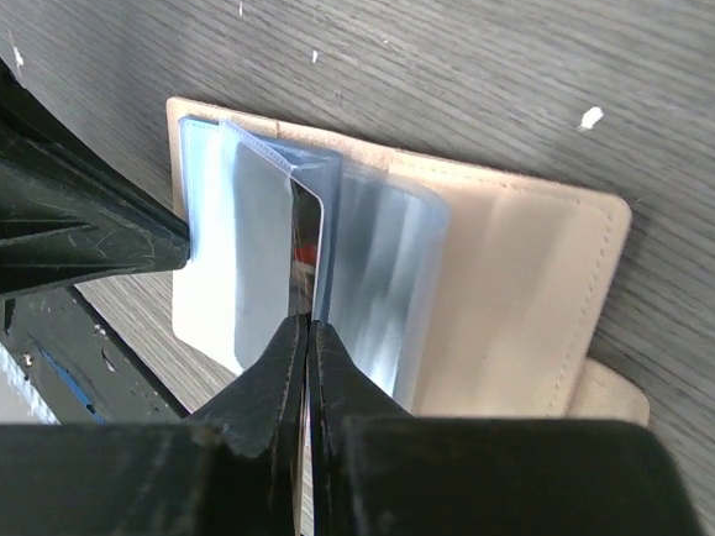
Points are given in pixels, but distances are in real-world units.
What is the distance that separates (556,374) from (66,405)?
0.30m

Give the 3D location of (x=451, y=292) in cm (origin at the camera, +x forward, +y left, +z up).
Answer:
(15.2, -2.6, -0.7)

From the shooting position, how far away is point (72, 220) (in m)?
0.18

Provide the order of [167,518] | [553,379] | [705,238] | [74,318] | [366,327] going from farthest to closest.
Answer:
[74,318] > [366,327] > [553,379] > [705,238] > [167,518]

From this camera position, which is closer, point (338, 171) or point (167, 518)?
point (167, 518)

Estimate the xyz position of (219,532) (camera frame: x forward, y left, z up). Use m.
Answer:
(0.041, 0.011, -0.021)

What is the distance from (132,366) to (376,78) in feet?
0.65

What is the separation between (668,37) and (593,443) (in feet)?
0.35

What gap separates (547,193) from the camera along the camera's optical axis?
132 millimetres

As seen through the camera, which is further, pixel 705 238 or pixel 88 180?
pixel 88 180

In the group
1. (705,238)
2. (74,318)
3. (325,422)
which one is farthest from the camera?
(74,318)

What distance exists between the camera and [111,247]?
18.9 cm

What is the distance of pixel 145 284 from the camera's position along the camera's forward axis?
0.798 feet

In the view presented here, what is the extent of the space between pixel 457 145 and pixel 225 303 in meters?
0.11

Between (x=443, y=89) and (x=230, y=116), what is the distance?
3.09 inches

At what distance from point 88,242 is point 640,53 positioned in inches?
6.88

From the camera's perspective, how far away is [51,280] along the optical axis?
0.612 feet

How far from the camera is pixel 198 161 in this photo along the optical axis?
0.621 ft

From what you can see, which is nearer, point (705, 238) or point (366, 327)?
point (705, 238)

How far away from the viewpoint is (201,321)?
21.2 cm

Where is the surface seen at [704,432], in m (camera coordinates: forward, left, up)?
(0.125, -0.078, -0.037)

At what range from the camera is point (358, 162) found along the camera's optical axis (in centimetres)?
15.8

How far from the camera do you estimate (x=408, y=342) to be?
0.524ft
